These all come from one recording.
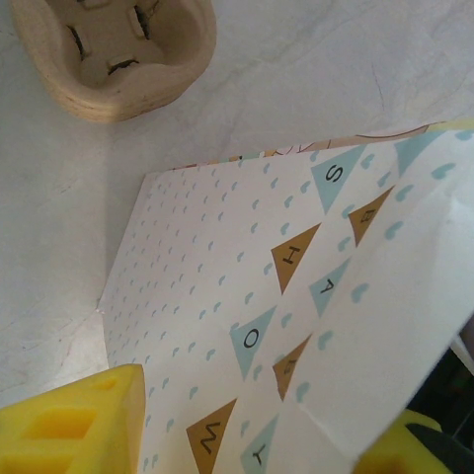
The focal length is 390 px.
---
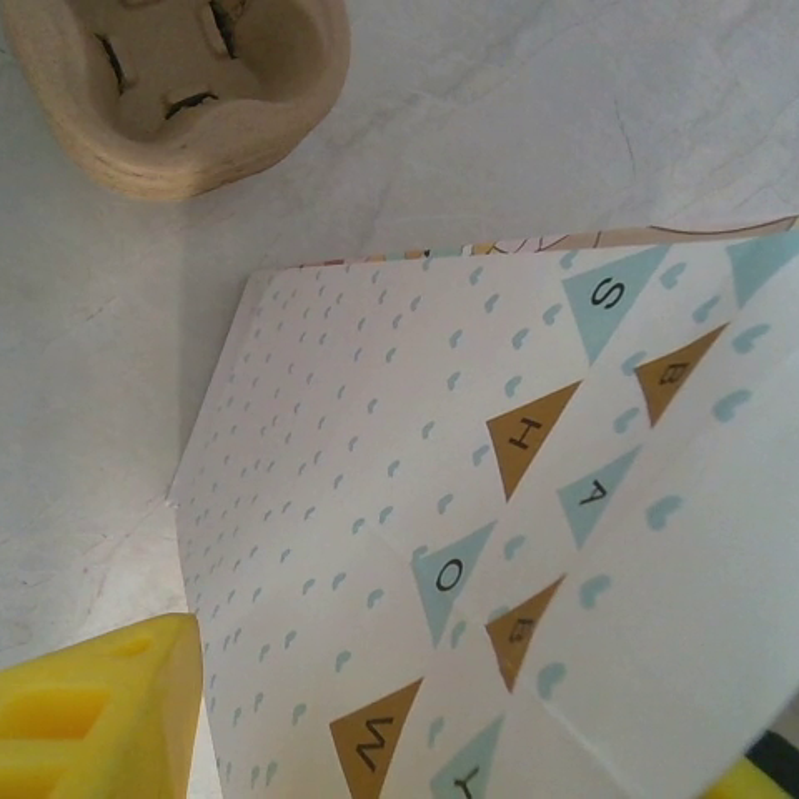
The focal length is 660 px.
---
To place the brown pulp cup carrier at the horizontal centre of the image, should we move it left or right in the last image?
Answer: right
